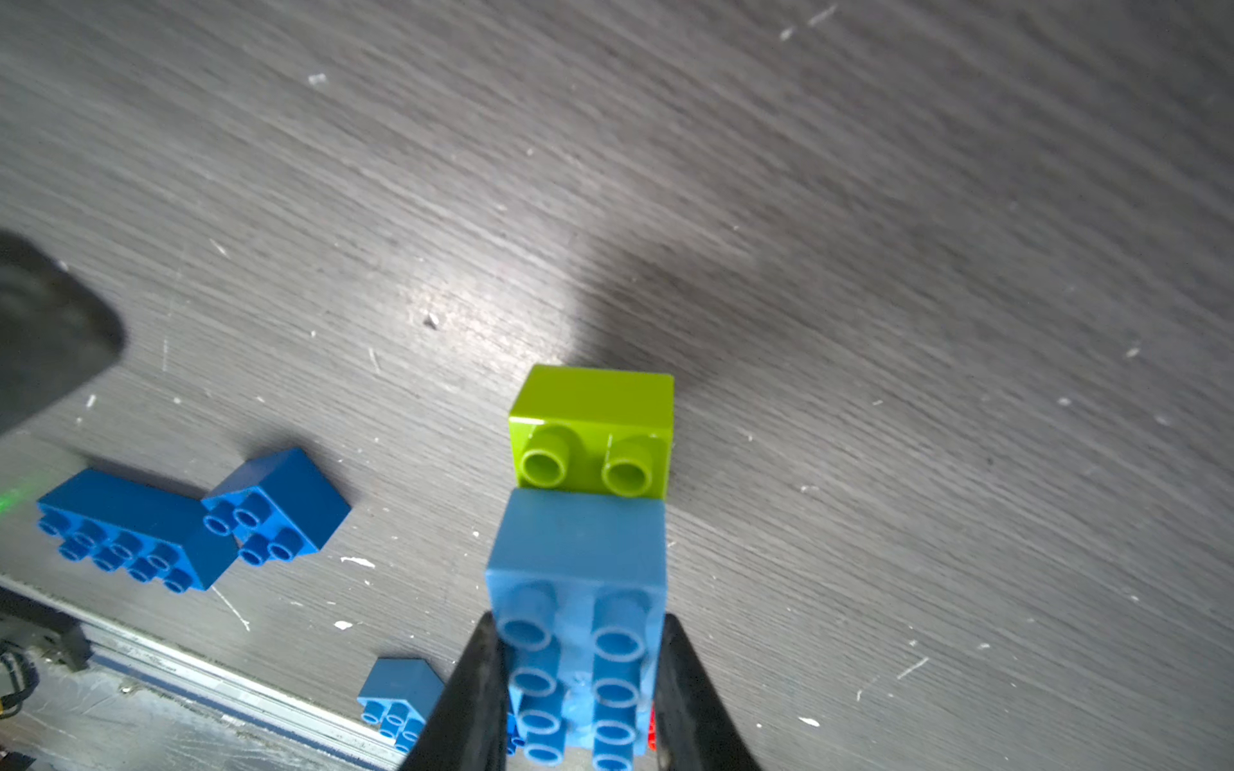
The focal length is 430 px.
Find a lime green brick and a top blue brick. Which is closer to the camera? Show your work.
Lime green brick: pixel (589, 419), depth ≈ 8.1 cm
Top blue brick: pixel (276, 502), depth ≈ 14.5 cm
Compare the depths: 8.1 < 14.5
Closer to the camera: lime green brick
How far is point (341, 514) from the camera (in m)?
0.16
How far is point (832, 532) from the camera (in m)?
0.13
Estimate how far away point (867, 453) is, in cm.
11.8
